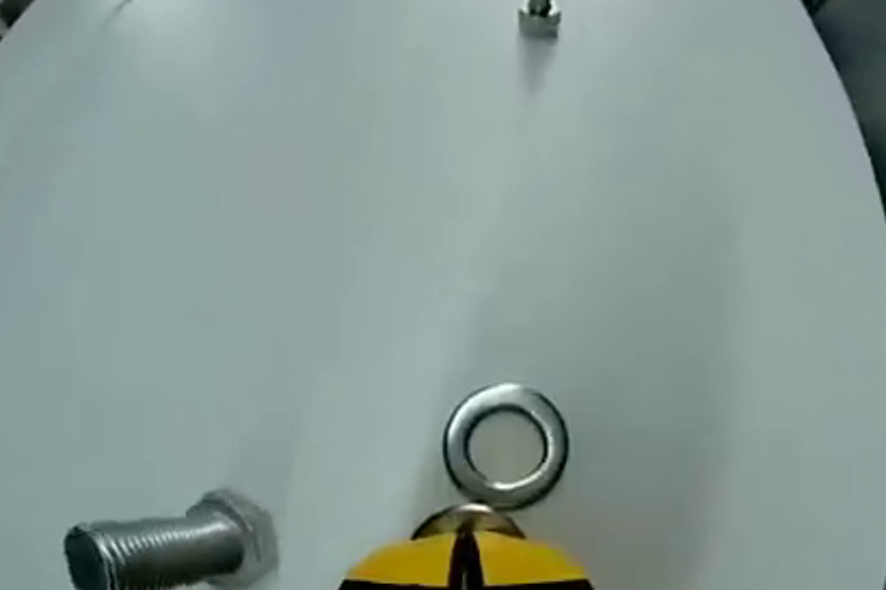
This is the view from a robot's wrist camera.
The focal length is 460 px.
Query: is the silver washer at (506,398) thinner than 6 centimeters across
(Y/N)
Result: Y
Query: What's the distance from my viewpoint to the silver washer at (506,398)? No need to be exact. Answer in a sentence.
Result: The z-distance from the camera to the silver washer at (506,398) is 13 centimeters.
